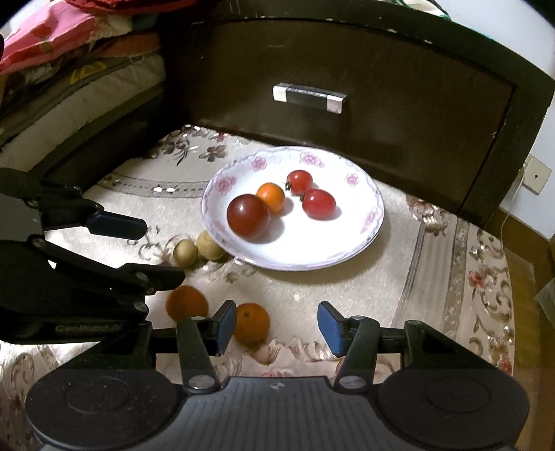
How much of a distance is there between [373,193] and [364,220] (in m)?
0.034

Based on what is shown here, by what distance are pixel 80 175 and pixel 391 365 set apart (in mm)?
456

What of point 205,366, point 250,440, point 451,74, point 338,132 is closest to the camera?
point 250,440

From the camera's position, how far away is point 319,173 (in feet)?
0.984

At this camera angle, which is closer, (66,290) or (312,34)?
(66,290)

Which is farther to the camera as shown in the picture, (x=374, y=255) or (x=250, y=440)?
(x=374, y=255)

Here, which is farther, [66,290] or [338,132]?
[338,132]

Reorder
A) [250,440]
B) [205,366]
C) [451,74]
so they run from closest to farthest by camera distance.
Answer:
1. [250,440]
2. [205,366]
3. [451,74]

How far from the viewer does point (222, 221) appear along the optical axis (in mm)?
246

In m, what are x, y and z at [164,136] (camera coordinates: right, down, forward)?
(-0.208, -0.196, 0.403)

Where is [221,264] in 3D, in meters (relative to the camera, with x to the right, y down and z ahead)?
(-0.055, 0.018, 0.239)

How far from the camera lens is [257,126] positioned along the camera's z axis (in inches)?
13.94

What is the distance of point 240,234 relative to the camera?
231 millimetres

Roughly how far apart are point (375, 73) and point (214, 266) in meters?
0.266

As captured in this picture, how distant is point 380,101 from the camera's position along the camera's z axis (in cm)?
24.2

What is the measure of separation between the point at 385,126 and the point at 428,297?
0.195m

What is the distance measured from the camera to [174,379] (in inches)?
6.45

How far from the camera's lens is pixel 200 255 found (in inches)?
9.59

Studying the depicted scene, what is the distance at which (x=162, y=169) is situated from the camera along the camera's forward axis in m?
0.337

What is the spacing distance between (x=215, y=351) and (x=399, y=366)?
0.494 feet

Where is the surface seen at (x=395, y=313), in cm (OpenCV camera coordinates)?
(10.1, 5.9, 20.1)

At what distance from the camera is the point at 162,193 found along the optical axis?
30.4 centimetres

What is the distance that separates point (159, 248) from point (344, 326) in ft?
0.696
